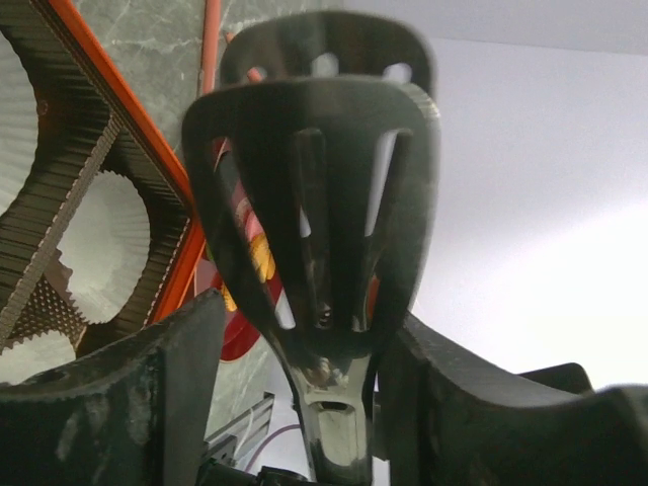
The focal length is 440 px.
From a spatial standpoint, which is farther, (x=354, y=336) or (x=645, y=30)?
(x=645, y=30)

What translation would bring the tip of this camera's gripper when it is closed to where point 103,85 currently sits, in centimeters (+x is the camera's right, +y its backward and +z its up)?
(-9.2, -4.8, 9.1)

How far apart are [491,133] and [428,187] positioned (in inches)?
30.39

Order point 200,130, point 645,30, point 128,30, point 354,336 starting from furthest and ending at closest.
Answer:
point 645,30 > point 128,30 > point 354,336 > point 200,130

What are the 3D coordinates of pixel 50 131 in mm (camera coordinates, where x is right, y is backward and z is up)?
(-132, -206, 54)

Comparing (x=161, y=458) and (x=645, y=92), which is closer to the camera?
(x=161, y=458)

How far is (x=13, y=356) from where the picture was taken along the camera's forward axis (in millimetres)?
216

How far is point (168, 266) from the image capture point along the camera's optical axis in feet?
0.953

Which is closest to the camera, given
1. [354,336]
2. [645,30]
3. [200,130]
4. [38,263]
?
[200,130]

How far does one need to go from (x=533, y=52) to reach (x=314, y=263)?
862mm

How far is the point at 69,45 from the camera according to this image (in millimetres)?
176

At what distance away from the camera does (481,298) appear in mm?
746

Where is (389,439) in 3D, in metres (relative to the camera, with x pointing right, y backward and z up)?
(0.017, -0.115, -0.052)

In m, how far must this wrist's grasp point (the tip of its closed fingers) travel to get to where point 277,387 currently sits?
0.698

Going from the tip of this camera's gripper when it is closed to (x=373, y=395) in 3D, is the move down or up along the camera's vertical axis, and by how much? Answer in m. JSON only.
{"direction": "down", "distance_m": 0.027}

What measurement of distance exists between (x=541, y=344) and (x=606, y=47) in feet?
1.710

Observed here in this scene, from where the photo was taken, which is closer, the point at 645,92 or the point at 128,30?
the point at 128,30

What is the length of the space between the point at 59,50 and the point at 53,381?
0.161m

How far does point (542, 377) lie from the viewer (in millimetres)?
189

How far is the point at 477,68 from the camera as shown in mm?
803

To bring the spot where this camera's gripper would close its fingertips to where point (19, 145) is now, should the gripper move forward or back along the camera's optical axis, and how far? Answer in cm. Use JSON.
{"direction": "forward", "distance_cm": 4.0}

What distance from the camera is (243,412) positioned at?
25.34 inches

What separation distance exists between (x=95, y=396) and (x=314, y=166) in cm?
5.4

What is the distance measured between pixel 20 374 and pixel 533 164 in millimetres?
776

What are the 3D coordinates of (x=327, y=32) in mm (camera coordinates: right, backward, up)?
(1, -89, 43)

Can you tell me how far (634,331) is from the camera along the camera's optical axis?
0.698m

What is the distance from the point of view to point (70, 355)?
9.64 inches
